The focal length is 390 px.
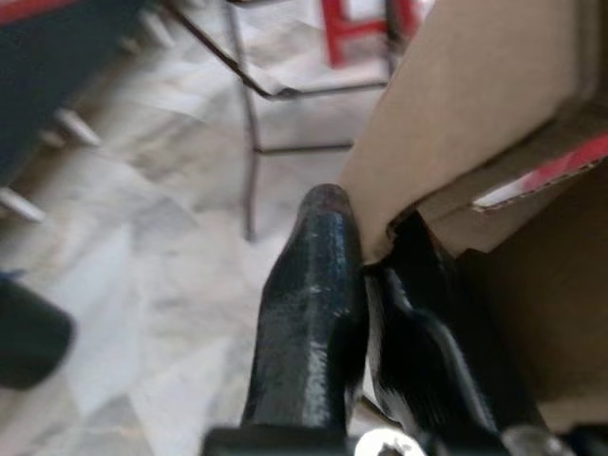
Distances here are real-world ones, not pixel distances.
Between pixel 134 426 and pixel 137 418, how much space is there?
0.016m

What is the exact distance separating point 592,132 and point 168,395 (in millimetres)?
1003

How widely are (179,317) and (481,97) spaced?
1.030 meters

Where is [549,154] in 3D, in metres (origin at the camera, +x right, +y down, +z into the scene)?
(0.041, -0.012, 0.063)

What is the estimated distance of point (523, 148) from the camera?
0.207 ft

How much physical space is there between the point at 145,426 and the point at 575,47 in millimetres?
1035

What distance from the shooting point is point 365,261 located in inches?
2.76

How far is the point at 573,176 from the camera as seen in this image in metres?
0.073

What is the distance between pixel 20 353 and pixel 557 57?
1.175 m

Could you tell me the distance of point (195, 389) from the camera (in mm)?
892

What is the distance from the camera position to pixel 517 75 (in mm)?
62

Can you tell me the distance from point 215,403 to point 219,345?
0.128 m

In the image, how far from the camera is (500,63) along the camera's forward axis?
6.5cm

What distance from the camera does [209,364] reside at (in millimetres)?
912

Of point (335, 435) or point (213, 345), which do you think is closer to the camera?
point (335, 435)

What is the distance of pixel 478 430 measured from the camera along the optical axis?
0.061 metres

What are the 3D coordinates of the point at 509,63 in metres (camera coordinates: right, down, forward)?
(0.034, -0.027, 0.063)

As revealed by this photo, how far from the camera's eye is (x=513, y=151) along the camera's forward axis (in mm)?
64

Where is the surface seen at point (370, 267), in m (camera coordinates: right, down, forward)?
(0.012, 0.007, 0.071)
